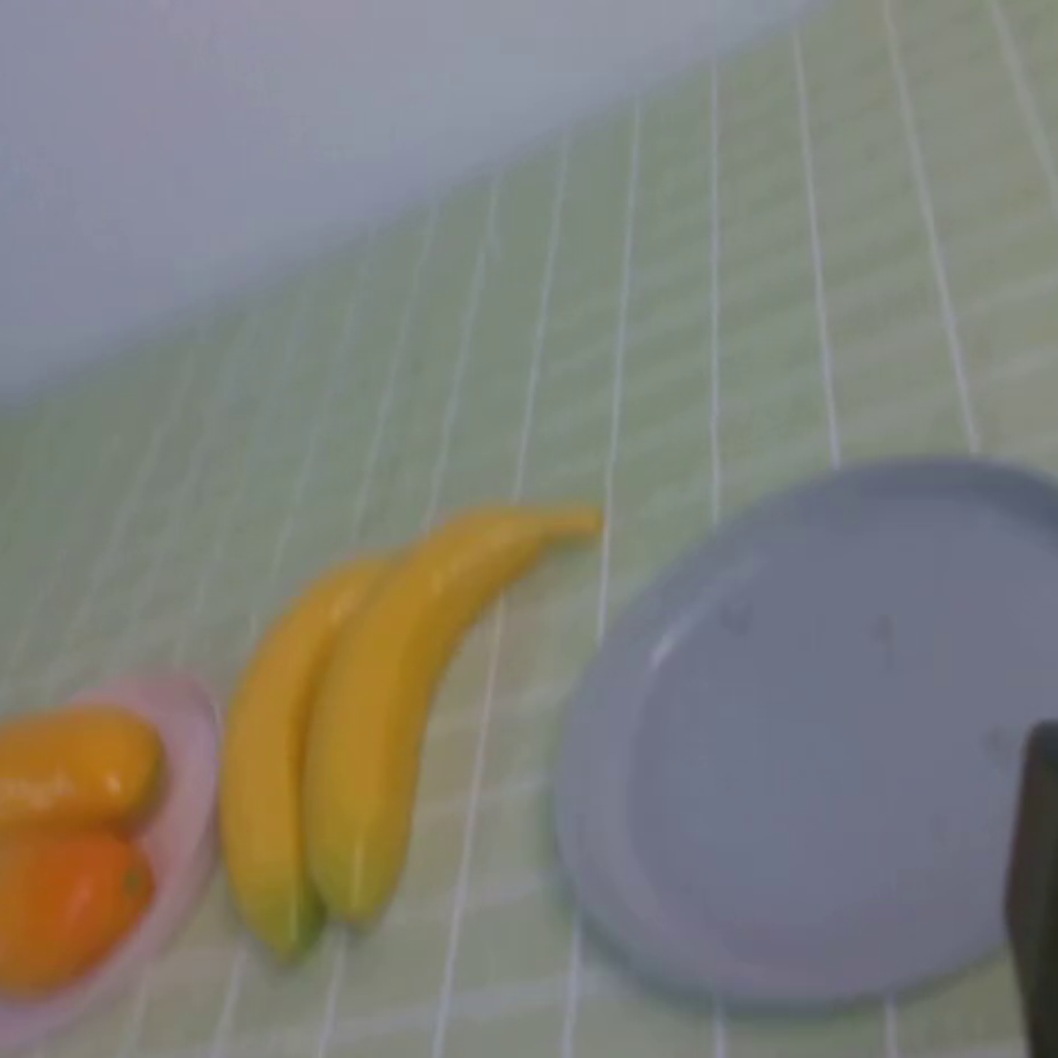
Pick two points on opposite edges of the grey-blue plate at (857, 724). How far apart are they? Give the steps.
True size ≈ 19.2 cm
Opposite edges: (664, 990), (1026, 471)
Size in the image = √((1026 - 664)² + (990 - 471)²) = 633 px
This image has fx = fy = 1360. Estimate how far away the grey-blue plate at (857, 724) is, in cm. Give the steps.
Depth = focal length · true size / size in the image = 1360 · 19.2 / 633 = 41.3 cm
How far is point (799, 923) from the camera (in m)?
0.38
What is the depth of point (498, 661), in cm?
51.8
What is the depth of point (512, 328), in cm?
69.7
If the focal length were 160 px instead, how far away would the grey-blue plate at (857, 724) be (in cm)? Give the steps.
Depth = focal length · true size / size in the image = 160 · 19.2 / 633 = 4.9 cm
